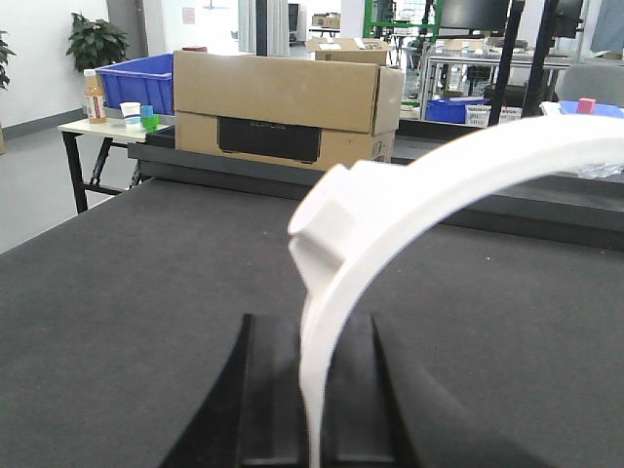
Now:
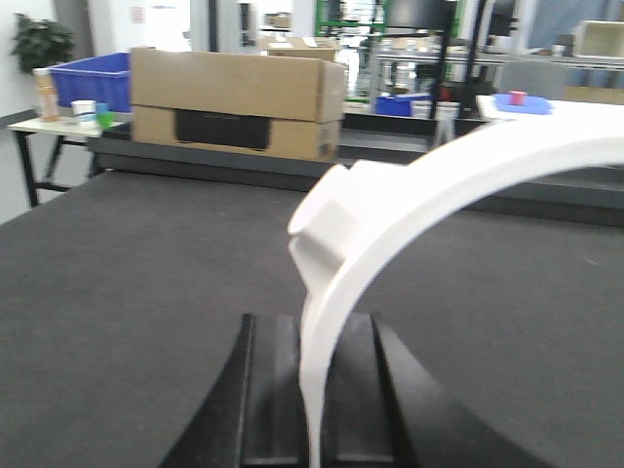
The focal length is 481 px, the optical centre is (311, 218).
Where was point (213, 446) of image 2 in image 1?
on the gripper
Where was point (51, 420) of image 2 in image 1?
out of view
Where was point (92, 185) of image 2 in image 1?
[133, 195]
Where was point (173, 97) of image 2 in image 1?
[217, 103]
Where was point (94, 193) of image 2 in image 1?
[134, 205]
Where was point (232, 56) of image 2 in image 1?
[279, 60]
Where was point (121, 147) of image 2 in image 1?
[163, 155]
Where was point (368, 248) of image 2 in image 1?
moved
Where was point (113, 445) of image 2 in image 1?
out of view
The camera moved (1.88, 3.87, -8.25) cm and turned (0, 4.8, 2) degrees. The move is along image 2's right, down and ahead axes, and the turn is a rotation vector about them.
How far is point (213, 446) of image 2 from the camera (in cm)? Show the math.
In image 1: it moves with the camera, so can't triangulate
Depth ≈ 7.3 cm
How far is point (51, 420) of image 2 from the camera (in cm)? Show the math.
In image 1: out of view, so can't triangulate
Depth ≈ 50.3 cm
